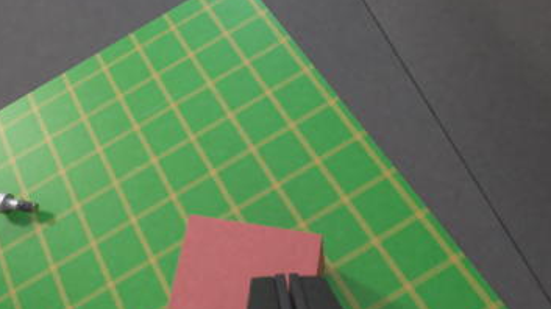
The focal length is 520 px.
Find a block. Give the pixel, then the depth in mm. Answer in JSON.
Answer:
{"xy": [223, 283], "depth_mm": 190}

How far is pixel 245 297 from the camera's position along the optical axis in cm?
18.8

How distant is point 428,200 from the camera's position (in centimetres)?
24.8

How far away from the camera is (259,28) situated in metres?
0.295

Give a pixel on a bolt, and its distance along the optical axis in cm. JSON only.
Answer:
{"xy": [10, 205], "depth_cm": 25.9}

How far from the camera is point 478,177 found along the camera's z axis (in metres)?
0.636

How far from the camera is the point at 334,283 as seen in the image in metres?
0.237

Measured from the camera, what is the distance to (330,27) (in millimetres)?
290

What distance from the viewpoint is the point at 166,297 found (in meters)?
0.241
